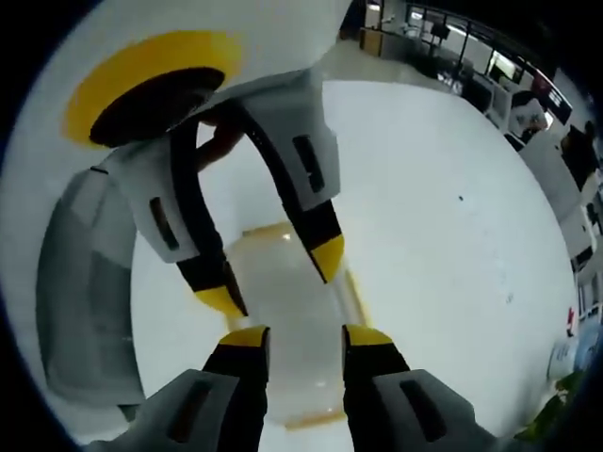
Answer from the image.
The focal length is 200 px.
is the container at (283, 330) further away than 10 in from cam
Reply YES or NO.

NO

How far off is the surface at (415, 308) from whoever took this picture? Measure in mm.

205

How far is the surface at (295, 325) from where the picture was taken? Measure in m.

0.206

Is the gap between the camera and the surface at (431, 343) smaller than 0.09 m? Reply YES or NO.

NO

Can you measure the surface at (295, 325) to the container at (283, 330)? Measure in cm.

1.5

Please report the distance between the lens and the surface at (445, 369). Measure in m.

0.161

